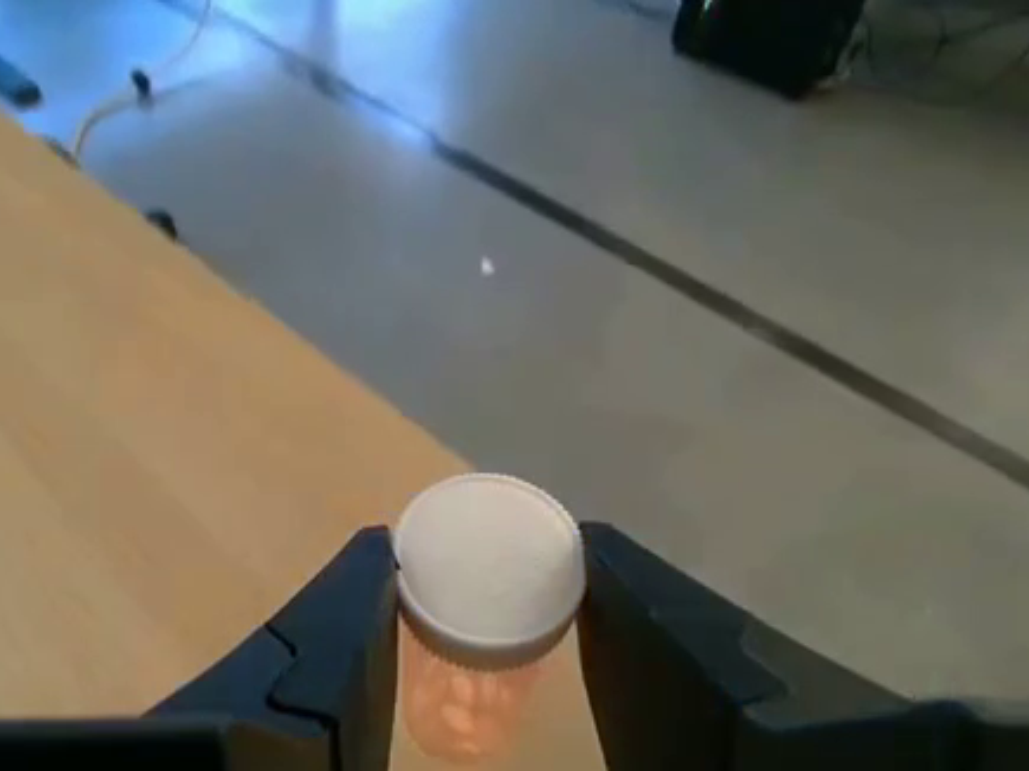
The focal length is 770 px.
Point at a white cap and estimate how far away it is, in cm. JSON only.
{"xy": [488, 535], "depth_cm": 9.9}
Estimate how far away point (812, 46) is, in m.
2.206
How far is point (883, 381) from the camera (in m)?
1.607
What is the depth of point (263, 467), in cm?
20.7
